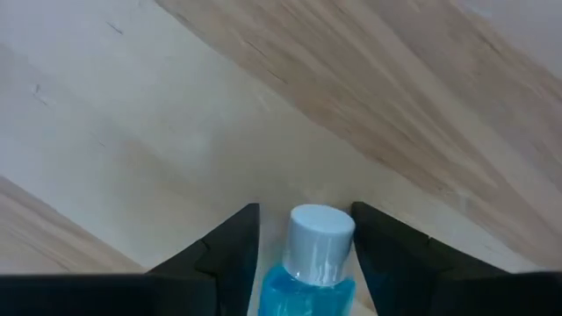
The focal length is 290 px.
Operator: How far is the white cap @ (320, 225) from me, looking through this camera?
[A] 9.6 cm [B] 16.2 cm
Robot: [A]
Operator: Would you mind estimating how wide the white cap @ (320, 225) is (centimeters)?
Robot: 2.1 cm
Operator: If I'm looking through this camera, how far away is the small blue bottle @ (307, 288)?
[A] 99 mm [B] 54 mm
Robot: [A]
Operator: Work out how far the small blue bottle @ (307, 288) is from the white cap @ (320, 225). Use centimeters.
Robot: 2.4 cm
